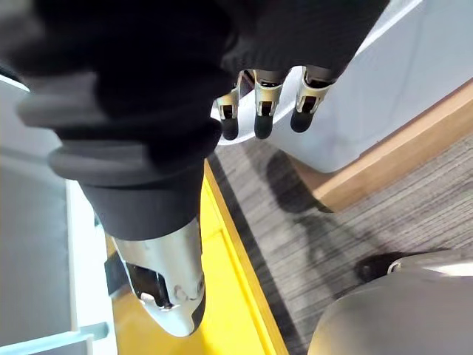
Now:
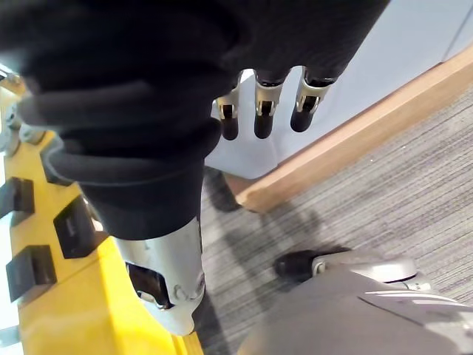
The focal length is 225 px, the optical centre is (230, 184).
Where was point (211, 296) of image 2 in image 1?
[284, 301]
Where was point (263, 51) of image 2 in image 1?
on the gripper
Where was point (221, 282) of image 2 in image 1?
[294, 286]
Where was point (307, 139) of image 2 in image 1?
[396, 123]
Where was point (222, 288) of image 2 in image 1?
[295, 292]
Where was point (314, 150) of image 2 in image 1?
[401, 137]
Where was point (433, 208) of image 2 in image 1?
out of view
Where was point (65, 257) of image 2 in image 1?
hidden
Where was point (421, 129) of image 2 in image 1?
out of view
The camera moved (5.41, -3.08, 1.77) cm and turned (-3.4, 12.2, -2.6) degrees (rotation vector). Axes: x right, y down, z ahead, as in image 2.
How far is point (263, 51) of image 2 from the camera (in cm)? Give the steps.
In image 1: it moves with the camera, so can't triangulate
Estimated depth ~ 5.7 cm
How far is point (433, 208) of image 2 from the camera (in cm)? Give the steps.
In image 1: out of view, so can't triangulate
Estimated depth ~ 48.5 cm
